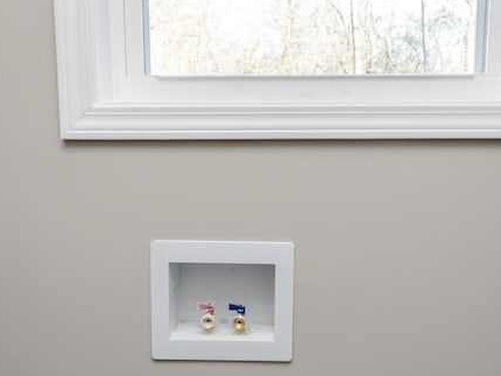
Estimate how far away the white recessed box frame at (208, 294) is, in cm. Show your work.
Opposite edges: (150, 300), (293, 300)
Physical size ≈ 24.5 cm
Size in the image = 293 - 150 = 143 px
Focal length ≈ 450 px
Distance from the camera = focal length × physical size / size in the image = 450 × 24.5 / 143 = 77.1 cm
